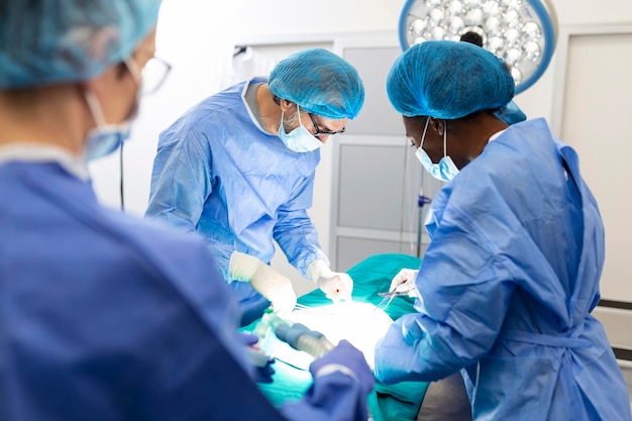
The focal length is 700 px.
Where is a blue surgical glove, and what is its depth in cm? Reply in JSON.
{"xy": [344, 364], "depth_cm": 123.3}
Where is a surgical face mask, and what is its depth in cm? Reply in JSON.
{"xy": [105, 130], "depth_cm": 103.3}
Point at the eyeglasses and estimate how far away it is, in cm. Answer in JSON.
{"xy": [323, 131], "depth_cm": 200.4}
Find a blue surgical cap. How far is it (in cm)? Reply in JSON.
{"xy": [448, 81], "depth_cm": 156.6}
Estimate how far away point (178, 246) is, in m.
0.979
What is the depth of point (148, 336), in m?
0.936
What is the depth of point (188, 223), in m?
1.838
